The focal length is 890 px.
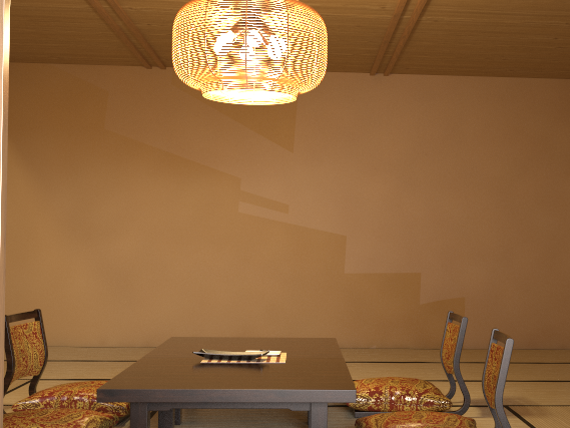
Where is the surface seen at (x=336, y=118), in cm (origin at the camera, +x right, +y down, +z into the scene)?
(47, -86, 808)

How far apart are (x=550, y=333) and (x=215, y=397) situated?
529cm

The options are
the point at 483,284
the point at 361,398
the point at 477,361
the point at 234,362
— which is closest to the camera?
the point at 234,362

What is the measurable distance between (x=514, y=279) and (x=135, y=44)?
388 centimetres

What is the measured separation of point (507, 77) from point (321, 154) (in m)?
1.86

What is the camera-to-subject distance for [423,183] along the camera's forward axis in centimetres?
805

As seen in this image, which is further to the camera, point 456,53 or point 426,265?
point 426,265

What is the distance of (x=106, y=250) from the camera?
807 cm

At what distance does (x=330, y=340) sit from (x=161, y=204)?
3217mm

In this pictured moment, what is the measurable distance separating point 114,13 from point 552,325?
4.65 m

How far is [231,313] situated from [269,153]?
1.47 m

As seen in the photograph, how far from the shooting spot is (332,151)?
807cm

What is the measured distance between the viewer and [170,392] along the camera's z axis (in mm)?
3450

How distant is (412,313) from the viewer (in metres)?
8.00

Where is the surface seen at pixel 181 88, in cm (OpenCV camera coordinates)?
(-91, -112, 811)

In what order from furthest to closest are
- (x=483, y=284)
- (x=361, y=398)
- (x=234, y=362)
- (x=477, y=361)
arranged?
(x=483, y=284) > (x=477, y=361) > (x=361, y=398) > (x=234, y=362)

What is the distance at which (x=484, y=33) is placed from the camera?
6.47 meters

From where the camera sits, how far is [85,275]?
8.07 m

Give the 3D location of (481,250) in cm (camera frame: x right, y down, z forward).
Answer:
(180, 33, 801)

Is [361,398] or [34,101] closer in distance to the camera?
[361,398]

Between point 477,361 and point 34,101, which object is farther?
point 34,101

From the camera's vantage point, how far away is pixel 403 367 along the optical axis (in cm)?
673

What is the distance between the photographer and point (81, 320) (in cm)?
805
